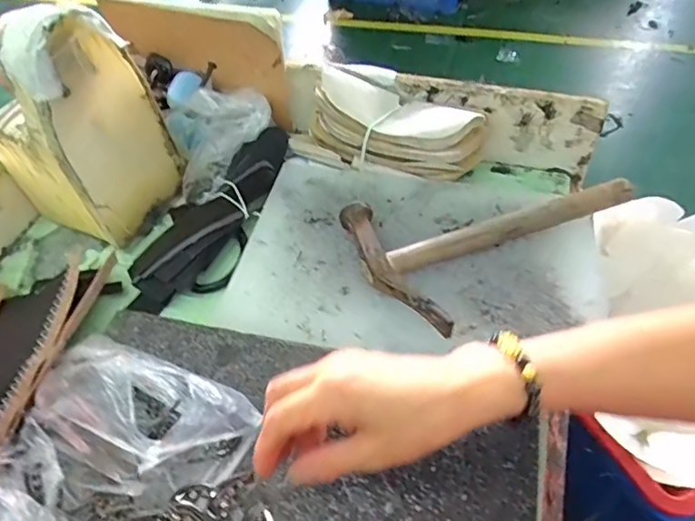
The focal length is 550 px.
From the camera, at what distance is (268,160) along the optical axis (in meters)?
0.556

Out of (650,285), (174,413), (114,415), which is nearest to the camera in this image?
(114,415)

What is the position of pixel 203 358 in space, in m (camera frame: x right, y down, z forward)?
(-0.110, 0.075, 0.422)

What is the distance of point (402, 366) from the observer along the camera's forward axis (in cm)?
32.0

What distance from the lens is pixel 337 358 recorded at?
32.3cm

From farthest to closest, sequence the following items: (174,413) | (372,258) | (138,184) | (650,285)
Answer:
(650,285) > (138,184) > (372,258) > (174,413)

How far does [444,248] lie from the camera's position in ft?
1.484

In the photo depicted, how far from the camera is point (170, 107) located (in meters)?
0.565

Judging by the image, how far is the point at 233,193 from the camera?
1.716 ft

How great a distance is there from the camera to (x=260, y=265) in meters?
0.476

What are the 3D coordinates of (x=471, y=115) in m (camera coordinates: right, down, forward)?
(0.115, -0.134, 0.509)

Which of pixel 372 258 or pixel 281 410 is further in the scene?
pixel 372 258

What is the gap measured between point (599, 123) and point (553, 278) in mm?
165

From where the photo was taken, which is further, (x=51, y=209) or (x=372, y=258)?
(x=51, y=209)

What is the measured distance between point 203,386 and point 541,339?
0.723 ft

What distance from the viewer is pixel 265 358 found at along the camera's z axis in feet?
1.377

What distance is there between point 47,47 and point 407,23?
181.9 centimetres

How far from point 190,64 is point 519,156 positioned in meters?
0.363

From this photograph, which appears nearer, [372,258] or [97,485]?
[97,485]

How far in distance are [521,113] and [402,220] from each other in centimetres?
15.8

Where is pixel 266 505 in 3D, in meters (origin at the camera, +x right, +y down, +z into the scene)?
(-0.052, 0.156, 0.352)

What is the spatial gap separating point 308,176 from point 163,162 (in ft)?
0.470

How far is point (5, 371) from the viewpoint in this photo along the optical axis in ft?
1.362
